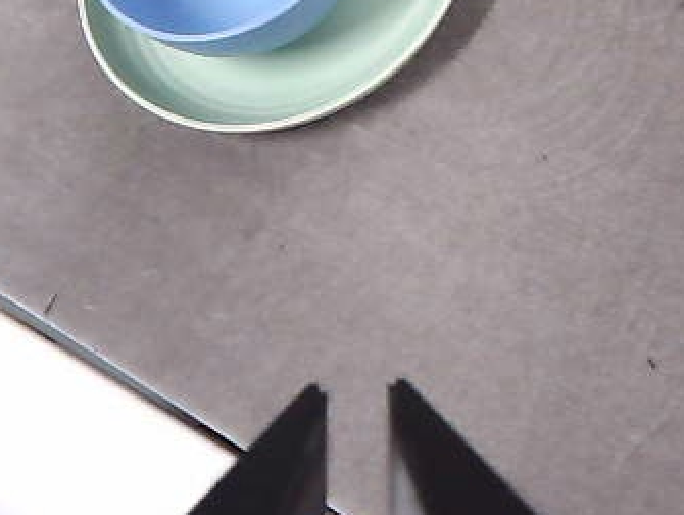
[request] Please report the distance between the lens and the surface at column 366, row 266.
[reply] 39.5 cm.
[request] Please report the distance between the lens and the surface at column 682, row 287.
[reply] Around 35.7 cm.
[request] How far into the scene is the surface at column 486, row 189, counting from the camera?
[reply] Close to 38.8 cm.
[request] Is the surface at column 599, row 19 less than 20 cm from the camera? Yes or no?
[reply] no
[request] Give the depth of the surface at column 601, row 17 relative to the camera.
[reply] Its depth is about 39.4 cm.
[request] What's the camera depth reading for the surface at column 258, row 368?
[reply] Looks like 39.6 cm.
